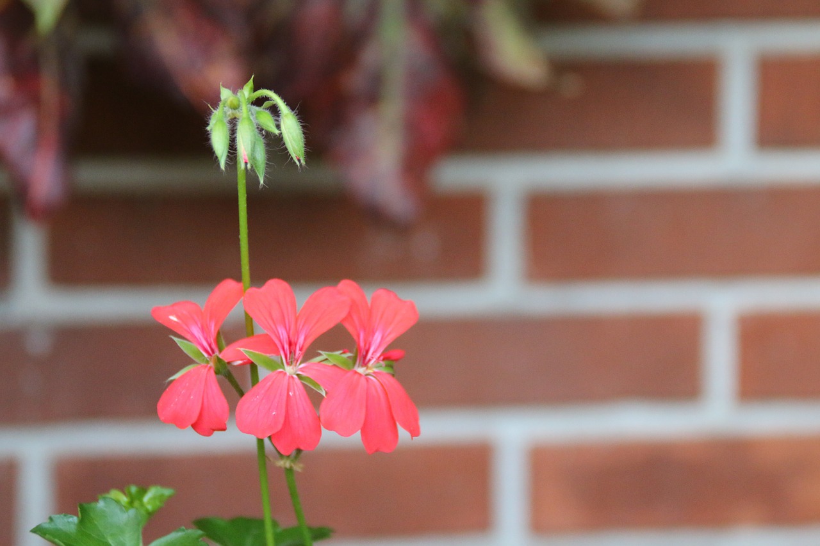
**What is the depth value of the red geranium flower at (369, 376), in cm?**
32.7 centimetres

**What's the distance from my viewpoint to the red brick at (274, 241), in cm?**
67.7 centimetres

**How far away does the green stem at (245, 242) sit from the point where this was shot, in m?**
0.305 metres

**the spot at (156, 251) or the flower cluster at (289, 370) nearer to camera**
the flower cluster at (289, 370)

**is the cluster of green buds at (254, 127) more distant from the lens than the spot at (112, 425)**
no

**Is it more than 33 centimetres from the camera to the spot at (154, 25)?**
yes

